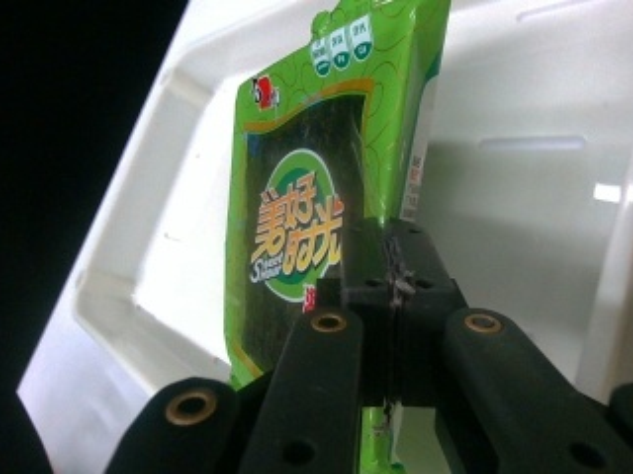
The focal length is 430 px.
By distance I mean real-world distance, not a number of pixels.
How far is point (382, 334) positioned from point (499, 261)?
0.073 metres

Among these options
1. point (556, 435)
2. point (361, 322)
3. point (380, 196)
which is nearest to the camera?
point (556, 435)

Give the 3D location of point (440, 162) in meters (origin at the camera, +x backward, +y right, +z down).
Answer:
(-0.165, 0.048, -0.029)

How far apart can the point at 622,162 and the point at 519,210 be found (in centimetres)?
3.1

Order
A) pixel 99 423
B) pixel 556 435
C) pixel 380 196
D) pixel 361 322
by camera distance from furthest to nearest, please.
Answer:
pixel 99 423 > pixel 380 196 > pixel 361 322 > pixel 556 435

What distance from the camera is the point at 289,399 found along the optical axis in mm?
57

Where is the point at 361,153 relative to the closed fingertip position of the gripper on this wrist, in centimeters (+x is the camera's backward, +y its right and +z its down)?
(-1.0, -0.2, -3.2)

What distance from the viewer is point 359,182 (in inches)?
4.83

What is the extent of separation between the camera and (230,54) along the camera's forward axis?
298 millimetres

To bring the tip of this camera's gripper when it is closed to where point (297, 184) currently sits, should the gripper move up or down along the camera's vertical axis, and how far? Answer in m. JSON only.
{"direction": "up", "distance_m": 0.028}

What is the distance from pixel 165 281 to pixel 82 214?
25.5cm

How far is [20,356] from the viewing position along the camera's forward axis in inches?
18.31

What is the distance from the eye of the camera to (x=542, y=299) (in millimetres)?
122

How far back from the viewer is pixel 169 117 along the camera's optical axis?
0.333 m

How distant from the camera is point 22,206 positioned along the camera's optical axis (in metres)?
0.470

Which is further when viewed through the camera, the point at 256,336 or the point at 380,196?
the point at 256,336

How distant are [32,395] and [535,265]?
0.449 m

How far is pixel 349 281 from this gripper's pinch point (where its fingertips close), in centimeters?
3.1

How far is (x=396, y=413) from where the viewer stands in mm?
86

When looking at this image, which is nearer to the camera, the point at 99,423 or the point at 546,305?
the point at 546,305

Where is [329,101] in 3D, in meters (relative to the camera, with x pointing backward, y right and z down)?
(-0.143, 0.004, -0.045)

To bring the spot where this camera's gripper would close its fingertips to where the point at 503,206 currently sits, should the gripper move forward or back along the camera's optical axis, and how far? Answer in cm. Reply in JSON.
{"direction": "forward", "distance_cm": 2.9}

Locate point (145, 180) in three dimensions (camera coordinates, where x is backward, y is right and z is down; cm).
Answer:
(-32.7, -12.7, -4.2)

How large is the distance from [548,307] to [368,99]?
0.258 feet

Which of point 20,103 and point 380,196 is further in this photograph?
point 20,103

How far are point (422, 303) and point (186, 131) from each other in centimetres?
30.5

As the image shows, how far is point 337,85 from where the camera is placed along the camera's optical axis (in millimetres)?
137
